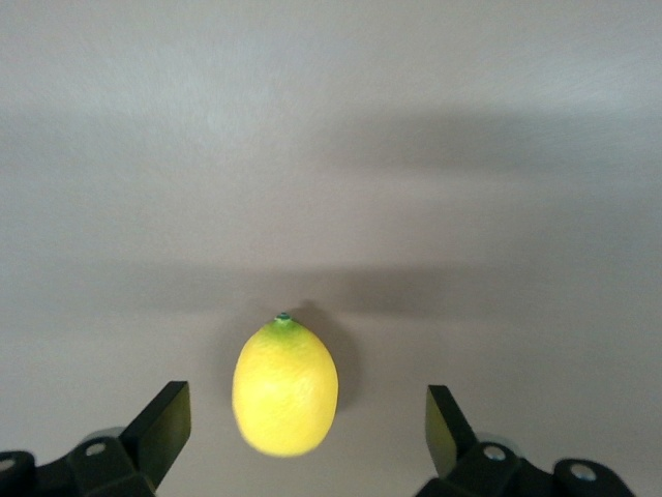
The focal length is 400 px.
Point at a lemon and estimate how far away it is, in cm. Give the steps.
Position in the image: (284, 388)
Edges: (276, 456), (293, 321)
Size in the image = sqrt((293 - 276)^2 + (456 - 321)^2) = 136 px
Physical size: about 6.7 cm
Distance from the camera = focal length * physical size / size in the image = 400 * 6.7 / 136 = 19.7 cm
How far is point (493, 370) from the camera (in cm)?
22.6
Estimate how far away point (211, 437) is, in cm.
24.5
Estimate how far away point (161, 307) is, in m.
0.220
